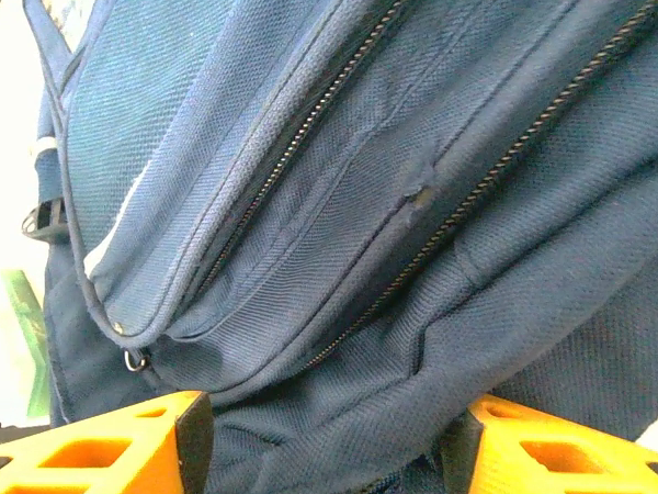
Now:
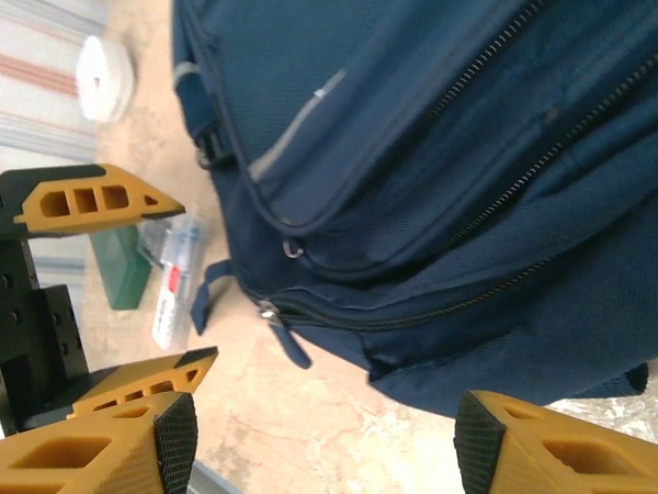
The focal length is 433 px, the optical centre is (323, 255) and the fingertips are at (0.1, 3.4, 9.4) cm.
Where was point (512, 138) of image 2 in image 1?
[377, 228]
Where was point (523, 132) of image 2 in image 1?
[389, 220]
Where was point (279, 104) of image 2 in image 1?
[116, 183]
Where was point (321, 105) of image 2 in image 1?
[149, 181]
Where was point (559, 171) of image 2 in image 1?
[457, 279]
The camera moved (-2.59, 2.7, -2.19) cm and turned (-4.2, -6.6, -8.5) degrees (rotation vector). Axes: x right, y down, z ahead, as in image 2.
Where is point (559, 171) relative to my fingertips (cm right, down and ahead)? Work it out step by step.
Match in image 1: (457, 279)
Lens distortion: small
Without the rotation = (457, 279) rotated by (4.2, 6.6, 8.5) degrees = (510, 272)
Shift in y = 272 - 171 = 101 px
Pixels from centre = 272 - 255 = 17 px
Depth = (focal length · move down - pixels from centre · move ahead) / shift = (433 · 2.7 - 17 · (-2.19)) / 101 = (1169.1 - (-37.23)) / 101 = 1206.33 / 101 = 11.9 cm
Right of the camera = (x - centre x) · depth / focal length = (559 - 323) · 11.9 / 433 = 6.5 cm
Down from the camera = (y - centre y) · depth / focal length = (171 - 255) · 11.9 / 433 = -2.3 cm
Offset = (right, down, depth) - fingertips = (6.5, -2.3, 11.9) - (0.1, 3.4, 9.4) = (6.4, -5.7, 2.5) cm
If I closed now, would that point be between the fingertips? no
